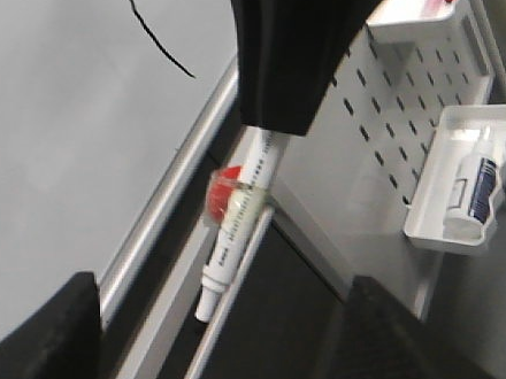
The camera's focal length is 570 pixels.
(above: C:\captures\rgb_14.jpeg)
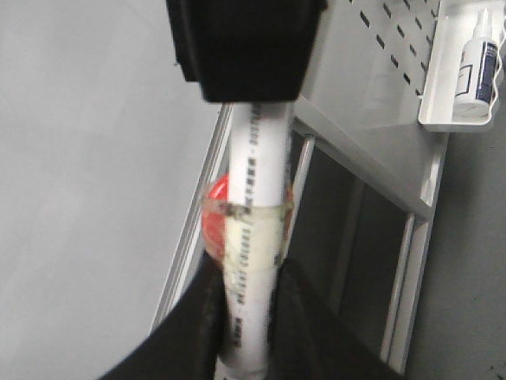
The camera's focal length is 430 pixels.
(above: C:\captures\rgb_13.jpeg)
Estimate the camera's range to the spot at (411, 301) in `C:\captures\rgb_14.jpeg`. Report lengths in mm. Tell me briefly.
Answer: Looks like 681 mm.
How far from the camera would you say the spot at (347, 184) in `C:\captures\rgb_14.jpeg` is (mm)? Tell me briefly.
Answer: 543 mm.
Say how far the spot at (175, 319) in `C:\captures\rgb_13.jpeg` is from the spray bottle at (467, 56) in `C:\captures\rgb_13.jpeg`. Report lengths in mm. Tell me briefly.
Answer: I'd say 563 mm.
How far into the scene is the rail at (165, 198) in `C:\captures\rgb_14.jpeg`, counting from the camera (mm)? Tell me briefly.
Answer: 348 mm or so.
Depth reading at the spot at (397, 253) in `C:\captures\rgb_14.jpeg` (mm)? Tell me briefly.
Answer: About 643 mm from the camera.
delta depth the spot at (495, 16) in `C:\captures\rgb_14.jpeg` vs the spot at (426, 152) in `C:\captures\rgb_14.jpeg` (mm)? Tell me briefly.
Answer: That's about 145 mm.
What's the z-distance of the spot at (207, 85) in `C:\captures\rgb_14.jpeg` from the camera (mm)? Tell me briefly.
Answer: 382 mm, roughly.
